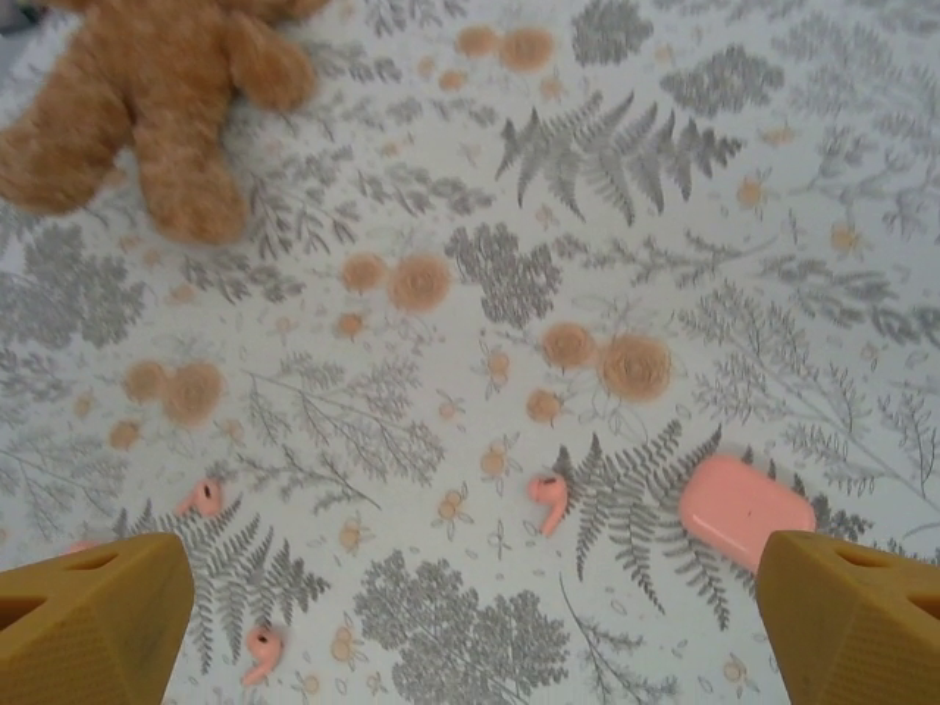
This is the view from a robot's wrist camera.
the closed pink case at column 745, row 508 left or right of hand: Right
remaining gripper advance to the closed pink case: 14.8 cm
